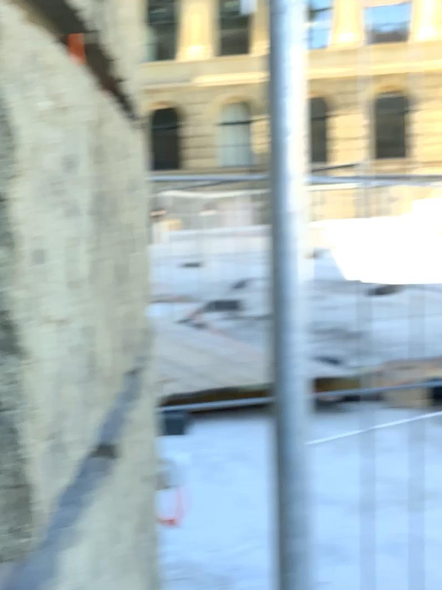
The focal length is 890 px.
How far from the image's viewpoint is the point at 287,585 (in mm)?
1057

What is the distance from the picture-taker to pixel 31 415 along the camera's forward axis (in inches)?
28.4

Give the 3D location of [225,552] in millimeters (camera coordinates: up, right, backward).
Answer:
(-1257, 19, -4438)

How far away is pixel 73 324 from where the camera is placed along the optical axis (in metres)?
0.94

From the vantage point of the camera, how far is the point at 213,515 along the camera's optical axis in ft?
16.1

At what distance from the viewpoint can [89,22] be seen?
120cm

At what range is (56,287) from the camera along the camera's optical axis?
33.3 inches

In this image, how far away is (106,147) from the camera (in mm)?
1323

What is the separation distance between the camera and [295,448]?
100 cm

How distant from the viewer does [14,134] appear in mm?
704

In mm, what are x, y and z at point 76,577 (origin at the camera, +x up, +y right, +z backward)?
(-291, -149, -927)
